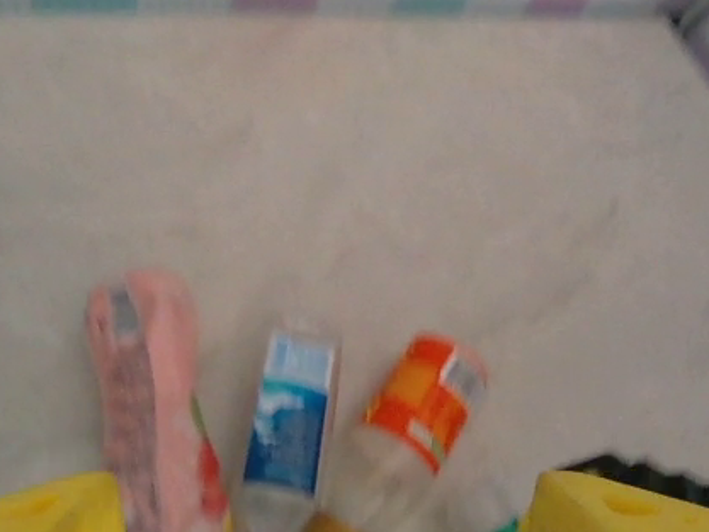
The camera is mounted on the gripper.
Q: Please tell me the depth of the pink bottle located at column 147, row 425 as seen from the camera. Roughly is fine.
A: 34cm
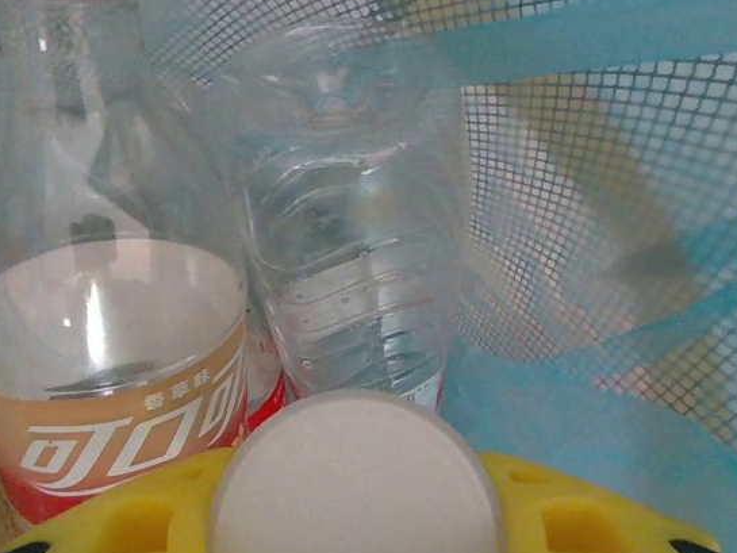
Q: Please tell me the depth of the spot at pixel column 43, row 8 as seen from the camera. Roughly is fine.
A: 8cm
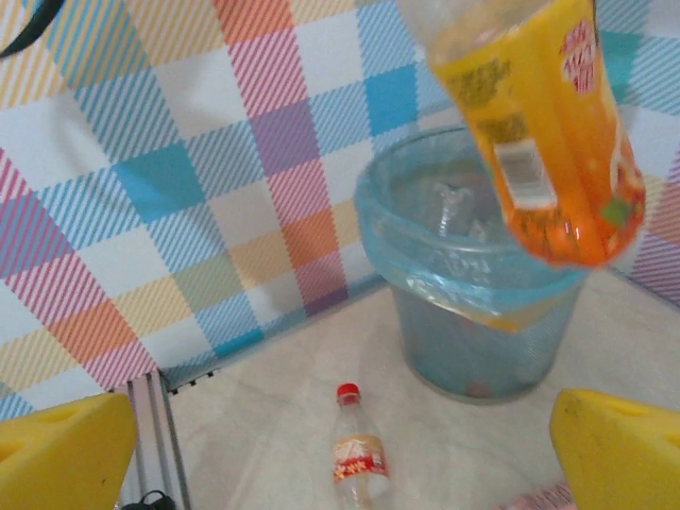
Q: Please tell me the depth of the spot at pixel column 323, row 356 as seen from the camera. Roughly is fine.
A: 64cm
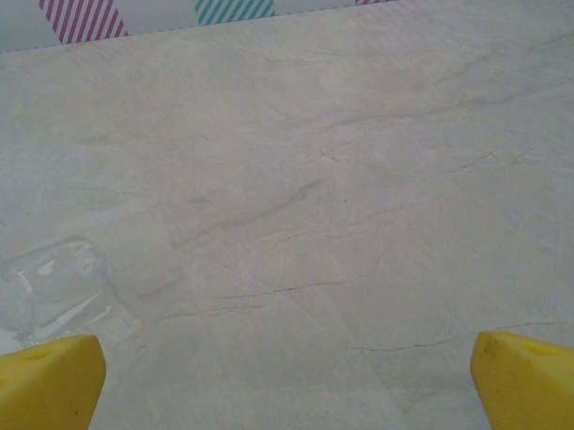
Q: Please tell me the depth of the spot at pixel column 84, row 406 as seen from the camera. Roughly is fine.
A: 8cm
